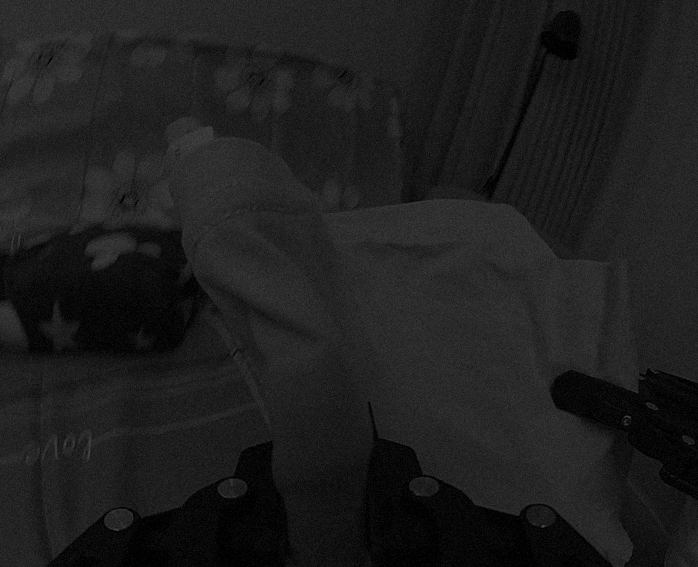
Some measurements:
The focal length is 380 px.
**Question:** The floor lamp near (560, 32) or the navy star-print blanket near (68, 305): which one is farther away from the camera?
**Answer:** The floor lamp.

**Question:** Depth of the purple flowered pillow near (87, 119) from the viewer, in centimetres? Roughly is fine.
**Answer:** 71 cm.

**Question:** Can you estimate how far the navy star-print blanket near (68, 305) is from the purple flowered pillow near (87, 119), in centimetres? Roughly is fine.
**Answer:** 69 cm.

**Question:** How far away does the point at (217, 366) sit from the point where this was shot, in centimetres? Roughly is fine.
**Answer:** 34 cm.

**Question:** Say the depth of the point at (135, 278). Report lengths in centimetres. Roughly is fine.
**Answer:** 32 cm.

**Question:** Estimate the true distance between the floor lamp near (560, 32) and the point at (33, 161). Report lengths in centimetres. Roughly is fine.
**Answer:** 137 cm.

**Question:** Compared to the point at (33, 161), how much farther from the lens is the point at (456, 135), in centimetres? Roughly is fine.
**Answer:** 72 cm.

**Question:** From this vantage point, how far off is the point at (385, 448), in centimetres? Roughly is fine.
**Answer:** 9 cm.

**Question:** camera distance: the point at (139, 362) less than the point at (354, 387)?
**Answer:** No.

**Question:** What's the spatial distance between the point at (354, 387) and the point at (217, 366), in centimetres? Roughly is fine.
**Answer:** 29 cm.

